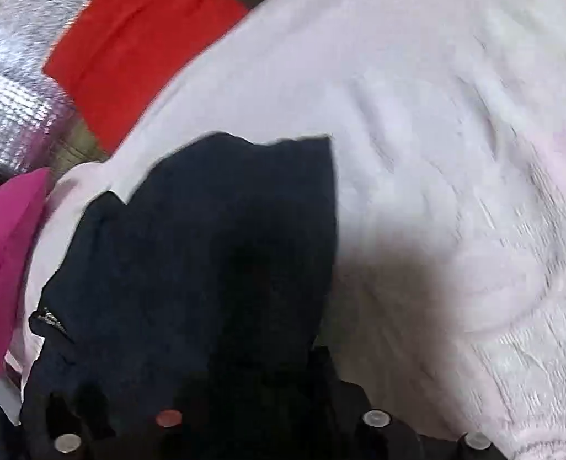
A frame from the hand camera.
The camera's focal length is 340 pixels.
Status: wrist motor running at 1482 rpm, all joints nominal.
[request] whether the spot at pixel x=463, y=242 is farther from the viewer than the spot at pixel x=345, y=92
[reply] no
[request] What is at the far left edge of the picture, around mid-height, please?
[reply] Something bright pink or magenta
[request] If I'm looking through this camera, how far away is the spot at pixel x=414, y=243? (in millimeters)
[reply] 124 mm
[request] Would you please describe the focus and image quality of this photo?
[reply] Soft and somewhat blurry
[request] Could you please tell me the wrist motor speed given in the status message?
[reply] The wrist motor is running at 1482 rpm.
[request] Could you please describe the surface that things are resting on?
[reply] It is a pale, whitish quilted fabric with a stitched pattern, like a bedspread.
[request] i need the depth for the white cover at x=510, y=125
(in millimeters)
[reply] 116 mm
[request] Taking the spot at pixel x=532, y=336 as the reference, how far behind it is the spot at pixel x=374, y=347 in depth? (in millimeters)
[reply] 33 mm
